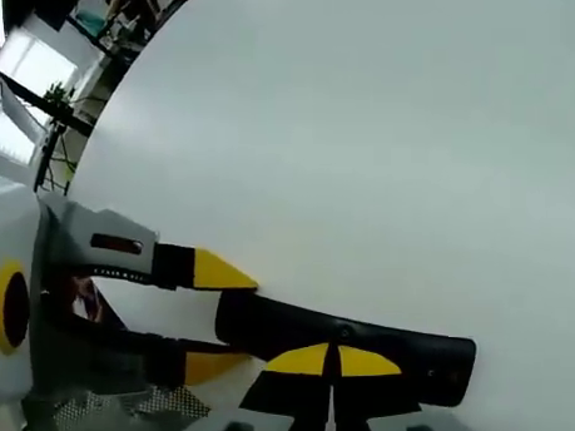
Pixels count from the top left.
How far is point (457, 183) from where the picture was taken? 126 millimeters.
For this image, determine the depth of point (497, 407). 78 millimeters.
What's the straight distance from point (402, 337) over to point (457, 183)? 90 millimeters.
